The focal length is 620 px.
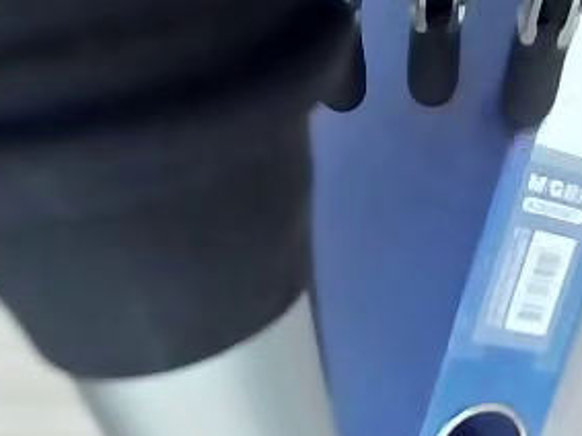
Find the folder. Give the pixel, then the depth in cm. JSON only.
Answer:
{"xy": [406, 235], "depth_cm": 16.6}

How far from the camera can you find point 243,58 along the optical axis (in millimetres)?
53

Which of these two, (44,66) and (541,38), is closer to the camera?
(44,66)

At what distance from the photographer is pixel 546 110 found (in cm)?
13.6

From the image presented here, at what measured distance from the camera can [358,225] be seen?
7.29 inches

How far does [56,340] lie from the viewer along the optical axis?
64mm

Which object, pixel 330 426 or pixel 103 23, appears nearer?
pixel 103 23

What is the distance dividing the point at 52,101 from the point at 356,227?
0.465 ft

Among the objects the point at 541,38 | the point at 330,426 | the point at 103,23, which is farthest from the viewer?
the point at 541,38

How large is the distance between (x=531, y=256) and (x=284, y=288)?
0.334 ft

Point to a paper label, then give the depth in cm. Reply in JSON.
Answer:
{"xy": [541, 280], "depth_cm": 14.7}

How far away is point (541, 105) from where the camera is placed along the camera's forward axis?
0.14 metres

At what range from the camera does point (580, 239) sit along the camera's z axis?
0.14m

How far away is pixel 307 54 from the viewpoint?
0.183 ft

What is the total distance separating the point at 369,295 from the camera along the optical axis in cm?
18.3

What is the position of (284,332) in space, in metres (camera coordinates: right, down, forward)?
(-0.001, 0.012, 0.064)

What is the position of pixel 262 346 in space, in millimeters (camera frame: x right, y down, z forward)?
(-3, 13, 63)
